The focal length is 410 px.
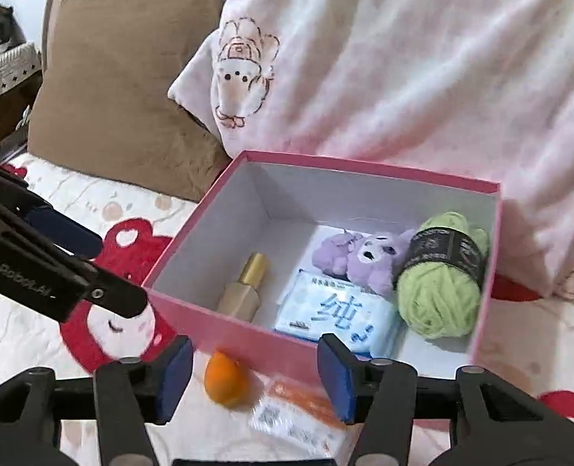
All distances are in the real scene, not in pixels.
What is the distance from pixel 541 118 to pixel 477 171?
90 millimetres

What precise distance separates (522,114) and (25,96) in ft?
5.283

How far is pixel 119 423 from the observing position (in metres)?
0.064

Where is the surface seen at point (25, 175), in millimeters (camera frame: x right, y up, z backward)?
(-552, 129, -755)

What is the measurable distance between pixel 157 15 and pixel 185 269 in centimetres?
42.5

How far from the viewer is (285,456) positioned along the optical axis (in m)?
0.329

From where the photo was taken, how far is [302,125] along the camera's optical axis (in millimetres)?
466

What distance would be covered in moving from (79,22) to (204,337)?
72.1 centimetres

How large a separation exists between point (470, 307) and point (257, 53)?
0.354m

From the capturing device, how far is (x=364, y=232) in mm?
486

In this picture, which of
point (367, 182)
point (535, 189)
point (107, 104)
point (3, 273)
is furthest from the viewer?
point (107, 104)

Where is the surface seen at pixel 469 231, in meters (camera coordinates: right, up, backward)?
(0.176, 0.003, -0.376)

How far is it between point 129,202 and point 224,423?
1.296ft

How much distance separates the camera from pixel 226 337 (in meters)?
0.350

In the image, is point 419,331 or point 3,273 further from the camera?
point 419,331

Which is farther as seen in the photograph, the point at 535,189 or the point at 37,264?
the point at 535,189

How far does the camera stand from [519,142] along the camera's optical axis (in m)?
0.354

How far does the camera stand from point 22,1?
1.108m

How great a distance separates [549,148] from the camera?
0.331m

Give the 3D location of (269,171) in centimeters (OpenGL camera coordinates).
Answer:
(-2.0, 7.1, -47.8)

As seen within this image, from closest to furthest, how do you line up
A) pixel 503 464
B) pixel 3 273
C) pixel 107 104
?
pixel 503 464 → pixel 3 273 → pixel 107 104

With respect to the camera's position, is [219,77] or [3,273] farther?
[219,77]

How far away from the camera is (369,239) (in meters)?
0.433
